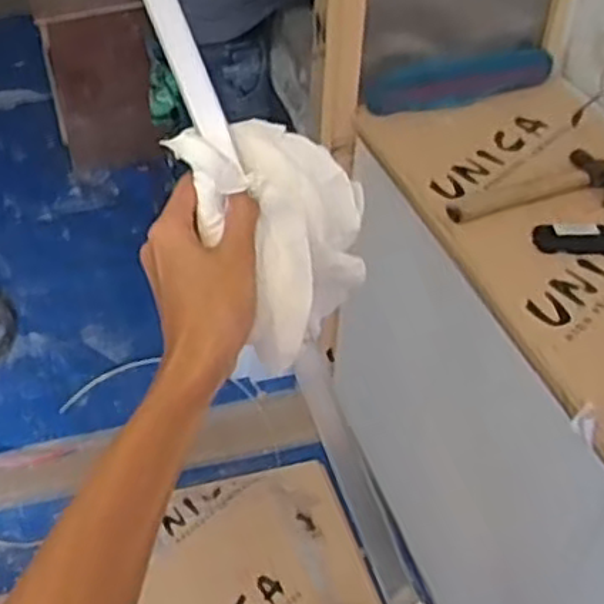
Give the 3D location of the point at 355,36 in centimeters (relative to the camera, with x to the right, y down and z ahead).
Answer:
(8.4, -46.8, 145.9)

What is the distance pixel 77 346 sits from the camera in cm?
221.8

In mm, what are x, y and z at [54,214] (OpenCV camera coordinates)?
(-867, -307, 2733)

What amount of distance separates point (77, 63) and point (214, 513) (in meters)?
1.50

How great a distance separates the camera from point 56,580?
1.325ft

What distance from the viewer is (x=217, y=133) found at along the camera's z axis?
0.51m

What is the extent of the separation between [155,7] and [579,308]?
0.87 meters

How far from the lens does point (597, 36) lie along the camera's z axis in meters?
1.51

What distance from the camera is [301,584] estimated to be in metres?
1.80

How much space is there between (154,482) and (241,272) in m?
0.13

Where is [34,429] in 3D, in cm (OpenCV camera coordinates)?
(-71.4, 34.0, 209.2)

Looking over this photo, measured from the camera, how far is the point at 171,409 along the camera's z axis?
0.45 m

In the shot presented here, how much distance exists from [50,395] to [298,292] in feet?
5.91

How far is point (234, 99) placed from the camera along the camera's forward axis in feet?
6.06

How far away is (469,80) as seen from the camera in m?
1.63

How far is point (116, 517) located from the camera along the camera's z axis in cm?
42.7
